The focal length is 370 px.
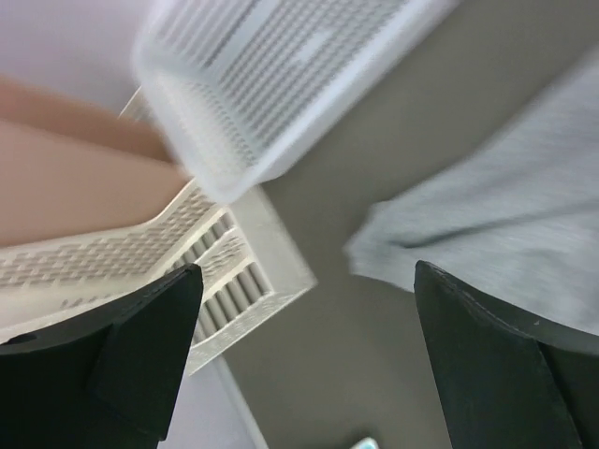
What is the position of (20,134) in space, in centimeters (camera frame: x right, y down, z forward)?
(-21.8, -7.0, 27.7)

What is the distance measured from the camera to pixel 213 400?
1.684ft

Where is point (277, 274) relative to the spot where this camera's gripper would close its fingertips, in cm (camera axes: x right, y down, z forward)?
(-2.9, 3.2, 23.2)

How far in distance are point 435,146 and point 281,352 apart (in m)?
0.301

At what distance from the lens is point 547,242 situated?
319 mm

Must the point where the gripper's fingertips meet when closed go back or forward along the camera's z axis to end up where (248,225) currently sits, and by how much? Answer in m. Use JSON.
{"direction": "forward", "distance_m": 0.248}

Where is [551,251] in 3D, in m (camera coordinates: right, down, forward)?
(0.217, 0.023, 0.318)

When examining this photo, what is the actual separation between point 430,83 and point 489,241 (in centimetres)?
16.9

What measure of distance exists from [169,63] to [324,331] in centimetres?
38.9

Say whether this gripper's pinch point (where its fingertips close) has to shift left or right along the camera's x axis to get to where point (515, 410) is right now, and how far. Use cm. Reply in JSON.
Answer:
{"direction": "right", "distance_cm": 4.4}

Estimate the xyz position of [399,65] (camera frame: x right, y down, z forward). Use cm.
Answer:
(10.2, -17.1, 38.9)

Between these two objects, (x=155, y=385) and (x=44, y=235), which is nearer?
(x=155, y=385)

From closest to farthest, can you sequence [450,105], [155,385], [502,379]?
[502,379] → [155,385] → [450,105]

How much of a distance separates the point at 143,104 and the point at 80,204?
18.3cm

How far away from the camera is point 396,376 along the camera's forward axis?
38.3 centimetres

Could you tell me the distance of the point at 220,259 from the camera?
1.458ft

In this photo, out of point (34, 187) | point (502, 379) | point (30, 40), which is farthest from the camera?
point (30, 40)

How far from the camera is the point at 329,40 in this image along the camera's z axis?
1.389 ft

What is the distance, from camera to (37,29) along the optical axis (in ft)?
1.285

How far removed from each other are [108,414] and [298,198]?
0.376 meters

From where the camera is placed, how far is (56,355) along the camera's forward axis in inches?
2.56

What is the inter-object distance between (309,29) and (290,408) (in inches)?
18.17

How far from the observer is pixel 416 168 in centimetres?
37.8

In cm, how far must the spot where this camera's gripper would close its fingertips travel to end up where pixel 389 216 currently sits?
25.8

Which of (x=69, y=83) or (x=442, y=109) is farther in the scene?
(x=69, y=83)

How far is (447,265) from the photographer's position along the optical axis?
1.180 feet

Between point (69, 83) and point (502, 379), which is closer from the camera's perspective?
point (502, 379)
